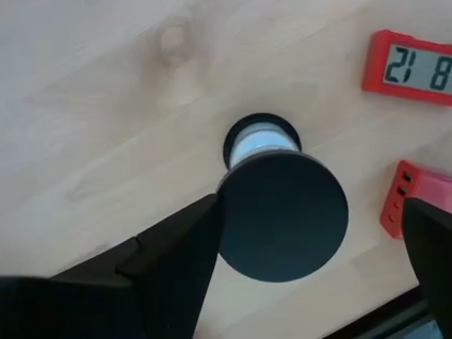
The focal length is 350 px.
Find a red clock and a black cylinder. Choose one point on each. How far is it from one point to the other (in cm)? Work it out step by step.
Red clock: pixel (423, 68), depth: about 19.5 cm
Black cylinder: pixel (284, 216), depth: about 11.1 cm
Gap across the image: about 10.6 cm
Depth gap = 19.5 - 11.1 = 8.4 cm
Total distance = sqrt(gap across the image^2 + depth gap^2) = sqrt(10.6^2 + 8.4^2) = 13.5 cm
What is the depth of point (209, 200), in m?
0.101
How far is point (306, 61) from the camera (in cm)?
19.8
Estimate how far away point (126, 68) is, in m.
0.188
